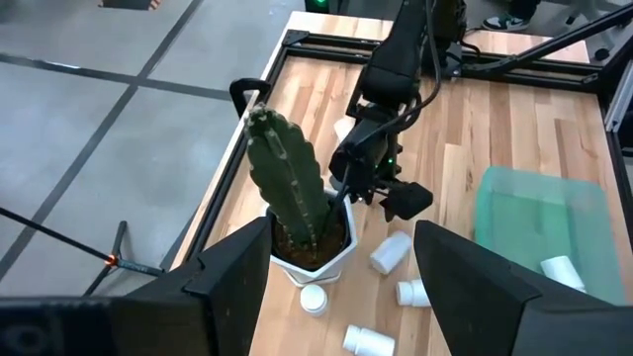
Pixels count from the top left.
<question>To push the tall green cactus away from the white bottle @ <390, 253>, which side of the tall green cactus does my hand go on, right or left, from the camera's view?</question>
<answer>right</answer>
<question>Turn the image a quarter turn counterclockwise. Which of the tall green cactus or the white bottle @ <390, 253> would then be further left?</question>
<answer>the tall green cactus</answer>
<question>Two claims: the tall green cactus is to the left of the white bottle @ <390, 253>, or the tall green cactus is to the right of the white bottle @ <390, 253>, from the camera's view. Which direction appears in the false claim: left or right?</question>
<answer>right</answer>
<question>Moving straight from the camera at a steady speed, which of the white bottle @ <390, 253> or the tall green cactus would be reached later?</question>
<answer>the white bottle</answer>
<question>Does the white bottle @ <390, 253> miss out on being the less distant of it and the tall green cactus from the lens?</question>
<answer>yes</answer>
